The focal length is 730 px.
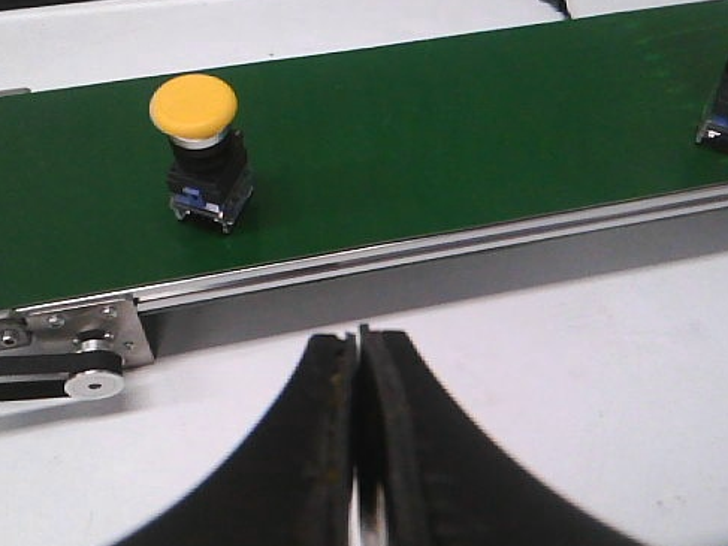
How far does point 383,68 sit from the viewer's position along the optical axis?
0.443 meters

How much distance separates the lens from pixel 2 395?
14.09 inches

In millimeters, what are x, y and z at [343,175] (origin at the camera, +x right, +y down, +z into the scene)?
(-11, -53, 395)

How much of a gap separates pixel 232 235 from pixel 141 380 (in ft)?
0.323

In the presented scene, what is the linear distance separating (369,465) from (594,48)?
0.413 metres

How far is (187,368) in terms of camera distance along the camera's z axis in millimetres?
407

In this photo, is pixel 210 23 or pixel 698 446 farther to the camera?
pixel 210 23

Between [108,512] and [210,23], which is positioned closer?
[108,512]

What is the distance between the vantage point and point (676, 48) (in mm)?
454

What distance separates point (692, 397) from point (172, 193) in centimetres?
29.3

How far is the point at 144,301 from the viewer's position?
362 millimetres

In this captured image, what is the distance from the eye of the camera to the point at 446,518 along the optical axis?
0.227 feet

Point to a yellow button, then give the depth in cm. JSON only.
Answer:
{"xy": [201, 154], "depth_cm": 32.6}

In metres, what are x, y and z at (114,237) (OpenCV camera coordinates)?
(-0.126, -0.018, 0.369)

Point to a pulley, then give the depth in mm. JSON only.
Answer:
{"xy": [100, 382], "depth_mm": 362}

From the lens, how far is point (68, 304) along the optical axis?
0.348 meters

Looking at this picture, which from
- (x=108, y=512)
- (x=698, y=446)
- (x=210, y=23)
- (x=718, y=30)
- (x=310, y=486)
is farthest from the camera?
(x=210, y=23)

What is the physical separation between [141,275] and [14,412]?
0.353ft

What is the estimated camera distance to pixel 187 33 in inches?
22.11
